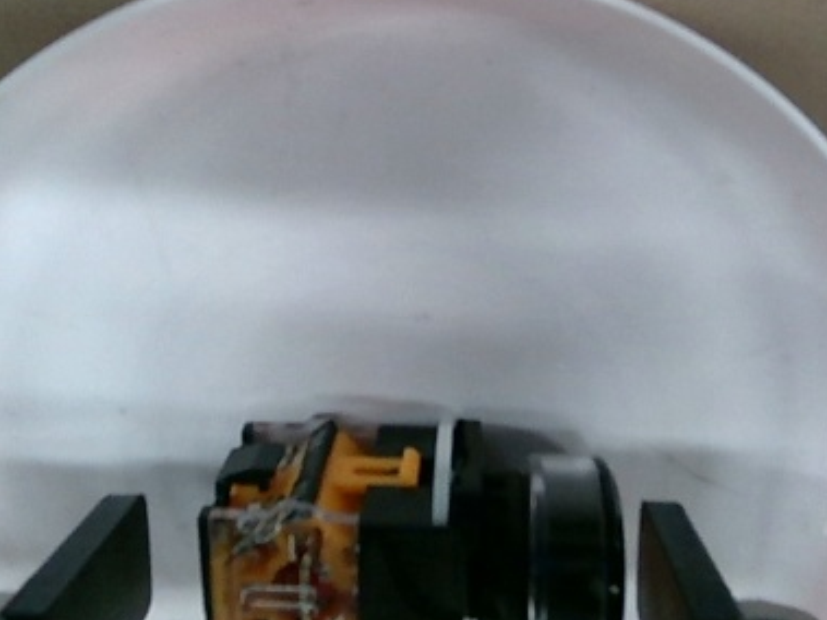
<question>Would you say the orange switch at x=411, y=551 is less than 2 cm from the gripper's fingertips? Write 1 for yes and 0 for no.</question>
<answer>0</answer>
